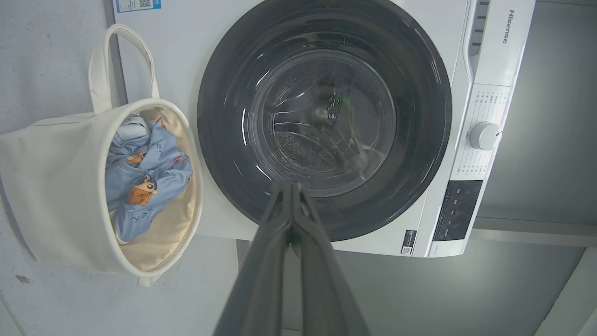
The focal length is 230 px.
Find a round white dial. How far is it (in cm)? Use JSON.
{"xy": [484, 135], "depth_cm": 43.7}
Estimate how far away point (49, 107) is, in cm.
39.5
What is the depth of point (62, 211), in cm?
31.0
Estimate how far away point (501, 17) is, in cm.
38.4
